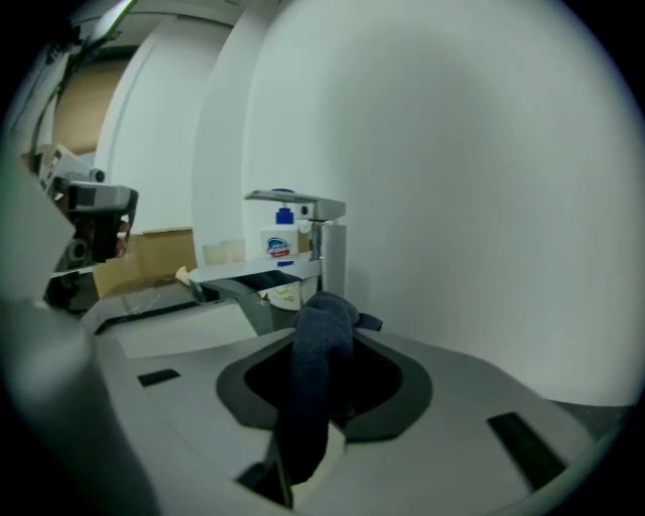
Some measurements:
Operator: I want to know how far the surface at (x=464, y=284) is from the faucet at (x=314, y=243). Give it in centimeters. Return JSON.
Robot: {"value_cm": 16.1}
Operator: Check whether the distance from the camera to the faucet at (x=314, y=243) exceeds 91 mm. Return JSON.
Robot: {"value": true}
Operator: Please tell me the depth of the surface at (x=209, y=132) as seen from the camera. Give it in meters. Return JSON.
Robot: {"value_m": 0.414}
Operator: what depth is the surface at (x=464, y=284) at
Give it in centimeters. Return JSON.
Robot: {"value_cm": 12.1}
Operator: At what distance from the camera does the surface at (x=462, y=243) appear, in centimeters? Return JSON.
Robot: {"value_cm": 12.0}
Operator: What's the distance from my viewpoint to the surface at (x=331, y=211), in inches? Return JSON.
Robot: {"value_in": 5.9}
